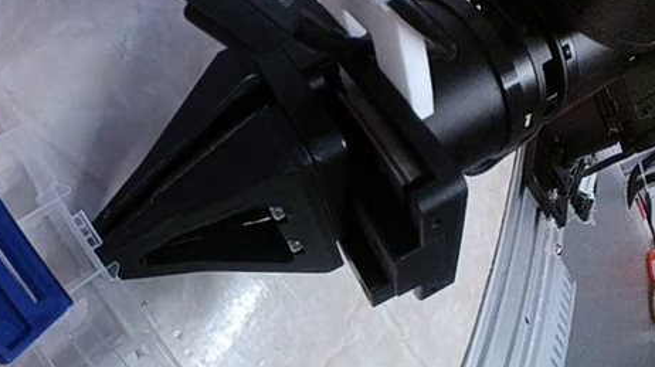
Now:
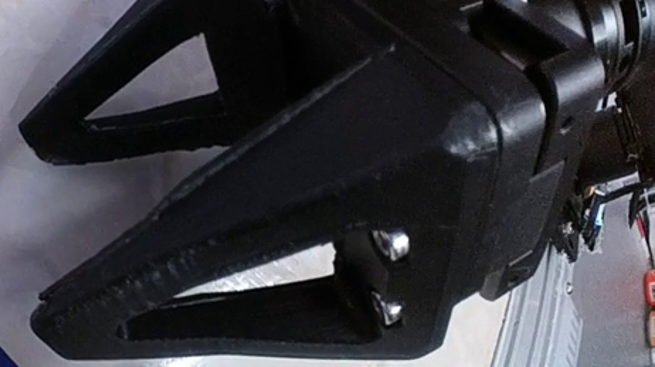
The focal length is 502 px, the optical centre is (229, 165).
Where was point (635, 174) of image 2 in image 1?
[618, 145]
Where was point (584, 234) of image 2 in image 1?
[575, 204]
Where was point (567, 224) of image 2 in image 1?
[553, 191]
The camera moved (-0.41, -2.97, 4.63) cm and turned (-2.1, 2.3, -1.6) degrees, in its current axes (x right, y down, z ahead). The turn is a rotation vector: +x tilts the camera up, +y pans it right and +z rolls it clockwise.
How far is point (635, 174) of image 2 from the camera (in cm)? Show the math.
Match in image 1: (618, 145)
Lens distortion: too large to triangulate
Depth ≈ 32.3 cm
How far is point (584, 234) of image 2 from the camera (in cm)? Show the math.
Match in image 1: (575, 204)
Lens distortion: too large to triangulate
Depth ≈ 36.3 cm
